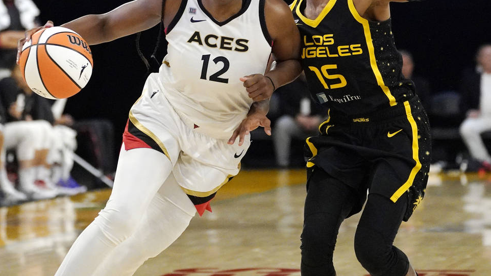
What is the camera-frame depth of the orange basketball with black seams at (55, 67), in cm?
701.6
